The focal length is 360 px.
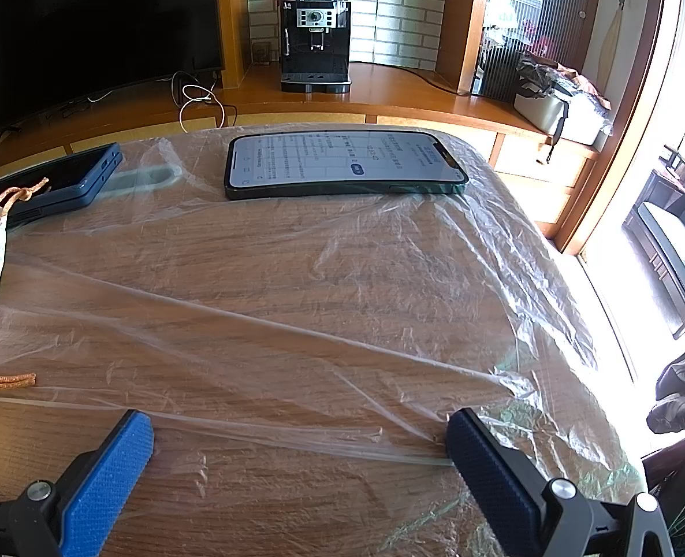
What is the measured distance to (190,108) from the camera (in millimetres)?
950

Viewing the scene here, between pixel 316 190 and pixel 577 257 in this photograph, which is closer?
pixel 316 190

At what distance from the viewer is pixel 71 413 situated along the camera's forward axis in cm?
9.7

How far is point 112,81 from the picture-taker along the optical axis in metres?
0.978

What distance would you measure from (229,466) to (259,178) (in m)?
0.146

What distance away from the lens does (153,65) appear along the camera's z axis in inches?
38.36

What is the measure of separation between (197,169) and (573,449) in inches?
9.57

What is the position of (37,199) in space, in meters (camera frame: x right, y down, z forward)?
(-0.186, -0.057, 0.158)

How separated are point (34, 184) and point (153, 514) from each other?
0.228m

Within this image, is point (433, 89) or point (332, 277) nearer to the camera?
point (332, 277)

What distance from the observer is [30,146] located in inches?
34.85

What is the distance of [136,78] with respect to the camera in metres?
0.998

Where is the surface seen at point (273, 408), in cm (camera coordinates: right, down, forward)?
(-2.2, 4.3, 11.1)

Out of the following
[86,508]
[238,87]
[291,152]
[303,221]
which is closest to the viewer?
[86,508]

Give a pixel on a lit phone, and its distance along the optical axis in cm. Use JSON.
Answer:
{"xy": [344, 163], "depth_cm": 20.2}

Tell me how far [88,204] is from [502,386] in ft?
0.779

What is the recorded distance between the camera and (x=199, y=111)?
94.3 centimetres

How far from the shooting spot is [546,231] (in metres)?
1.432
